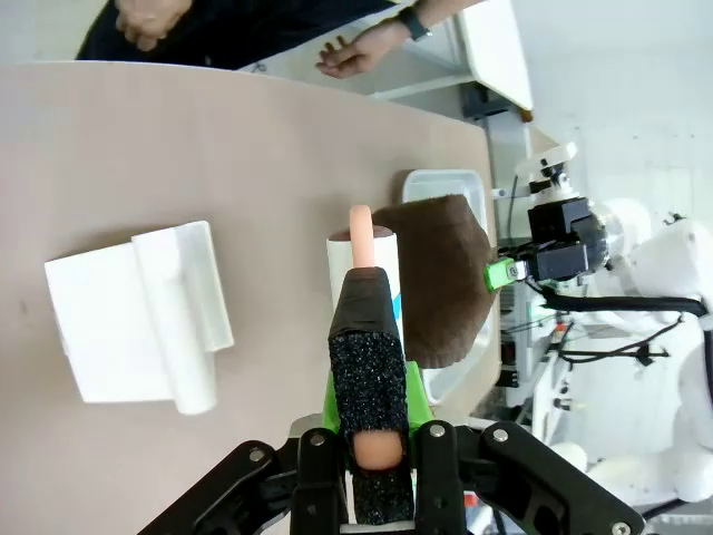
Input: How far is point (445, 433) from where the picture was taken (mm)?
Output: Roughly 107 millimetres.
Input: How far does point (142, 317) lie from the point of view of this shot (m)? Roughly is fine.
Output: Maybe 0.21 metres.
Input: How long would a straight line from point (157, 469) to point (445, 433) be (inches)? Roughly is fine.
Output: Somewhere around 11 inches.
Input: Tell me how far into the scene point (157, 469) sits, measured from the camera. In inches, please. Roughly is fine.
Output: 11 inches from the camera.
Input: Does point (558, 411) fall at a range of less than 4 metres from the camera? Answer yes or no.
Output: yes
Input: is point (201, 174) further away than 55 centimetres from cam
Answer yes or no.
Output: no
